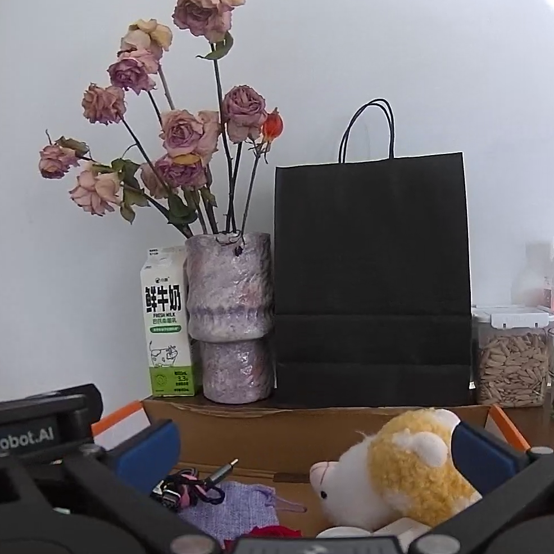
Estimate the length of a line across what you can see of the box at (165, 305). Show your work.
Physical size ≈ 23.1 cm
Edges: (160, 249), (175, 395)
Size in pixels = √((175 − 160)² + (395 − 249)²) = 147 px
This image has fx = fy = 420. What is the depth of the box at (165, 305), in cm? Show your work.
Distance = focal length × physical size ÷ size in pixels = 420 × 23.1 ÷ 147 = 66.0 cm
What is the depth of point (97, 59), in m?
0.673
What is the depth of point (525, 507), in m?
0.064
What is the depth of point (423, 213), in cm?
49.1
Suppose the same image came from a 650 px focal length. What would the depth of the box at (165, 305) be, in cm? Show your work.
Distance = focal length × physical size ÷ size in pixels = 650 × 23.1 ÷ 147 = 102.1 cm
